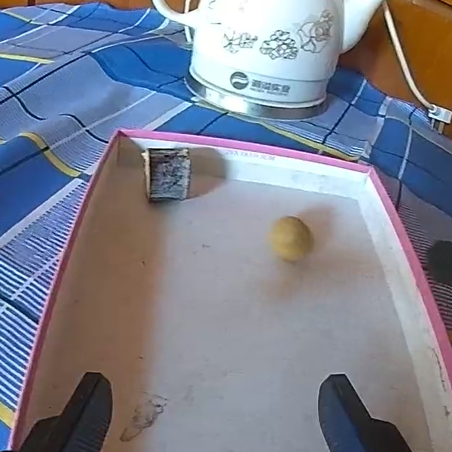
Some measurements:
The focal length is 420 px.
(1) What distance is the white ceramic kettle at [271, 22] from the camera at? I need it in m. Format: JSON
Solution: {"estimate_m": 0.316}
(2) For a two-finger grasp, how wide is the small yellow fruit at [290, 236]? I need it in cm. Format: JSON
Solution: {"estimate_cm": 2.5}
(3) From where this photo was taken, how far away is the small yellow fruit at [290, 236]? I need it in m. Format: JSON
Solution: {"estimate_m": 0.241}
